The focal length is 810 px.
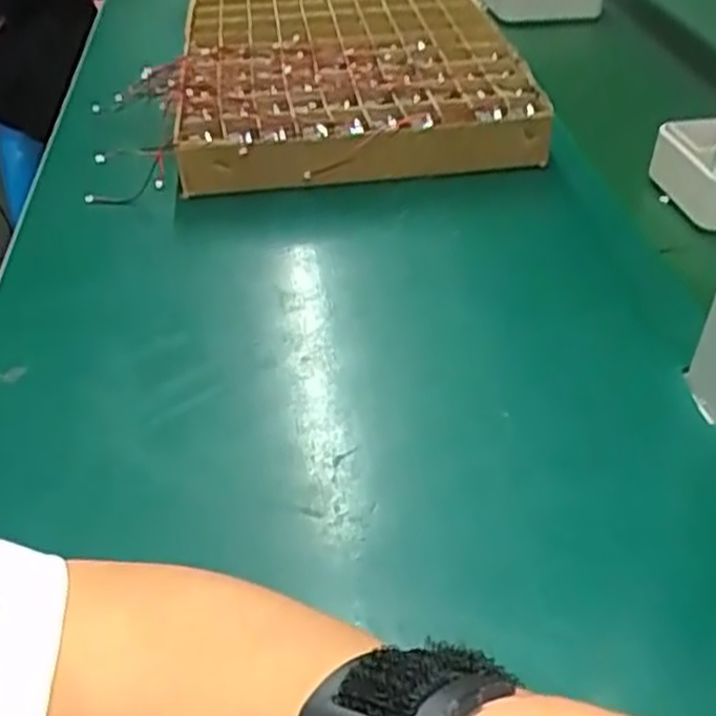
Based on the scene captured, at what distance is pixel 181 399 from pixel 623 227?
0.339 meters

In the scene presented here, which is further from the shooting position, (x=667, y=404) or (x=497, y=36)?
(x=497, y=36)

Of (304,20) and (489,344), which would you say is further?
(304,20)

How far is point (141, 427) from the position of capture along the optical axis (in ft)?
1.417

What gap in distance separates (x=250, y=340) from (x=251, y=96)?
26.3 centimetres

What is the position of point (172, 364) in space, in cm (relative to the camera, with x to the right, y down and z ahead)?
(-10.7, 0.4, 46.6)

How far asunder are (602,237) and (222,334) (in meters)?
0.268

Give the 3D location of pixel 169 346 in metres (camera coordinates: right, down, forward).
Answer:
(-0.111, -0.006, 0.476)

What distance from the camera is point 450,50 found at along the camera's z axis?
0.725 meters

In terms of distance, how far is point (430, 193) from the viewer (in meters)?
0.619

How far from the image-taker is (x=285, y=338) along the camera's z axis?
0.479 meters

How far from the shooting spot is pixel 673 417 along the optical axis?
0.419 m

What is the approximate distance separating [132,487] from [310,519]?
99 mm

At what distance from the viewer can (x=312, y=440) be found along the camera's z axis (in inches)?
16.33

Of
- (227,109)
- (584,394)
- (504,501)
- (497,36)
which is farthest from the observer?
(497,36)

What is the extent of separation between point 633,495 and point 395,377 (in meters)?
0.140

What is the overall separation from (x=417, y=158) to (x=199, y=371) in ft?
0.855

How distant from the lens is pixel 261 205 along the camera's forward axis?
0.626 meters

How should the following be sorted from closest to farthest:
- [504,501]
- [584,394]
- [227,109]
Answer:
[504,501] < [584,394] < [227,109]

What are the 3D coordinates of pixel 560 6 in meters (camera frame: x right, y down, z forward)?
(0.230, -0.399, 0.932)

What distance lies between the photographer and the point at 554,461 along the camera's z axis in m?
0.405

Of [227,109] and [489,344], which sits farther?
[227,109]

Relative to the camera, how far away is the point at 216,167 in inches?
23.68
